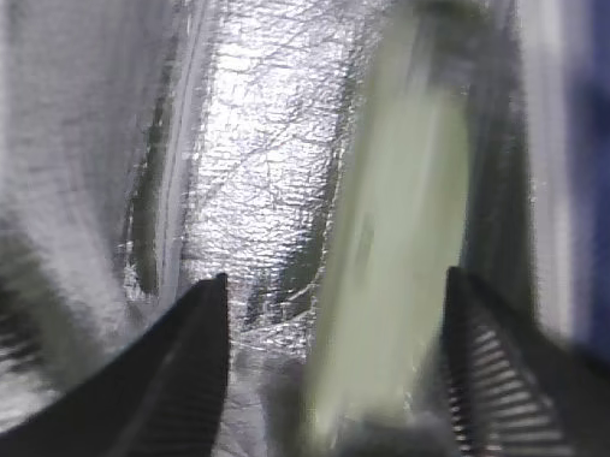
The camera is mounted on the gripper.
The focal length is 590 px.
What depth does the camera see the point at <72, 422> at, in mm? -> The camera is 74 mm from the point at <72, 422>.
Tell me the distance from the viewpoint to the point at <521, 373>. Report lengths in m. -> That's 0.082 m.
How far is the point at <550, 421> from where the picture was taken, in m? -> That's 0.071 m.
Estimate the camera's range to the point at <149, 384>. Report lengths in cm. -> Looks like 8.2 cm.
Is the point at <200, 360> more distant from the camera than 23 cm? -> nope
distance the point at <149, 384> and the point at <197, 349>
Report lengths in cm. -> roughly 1.7 cm
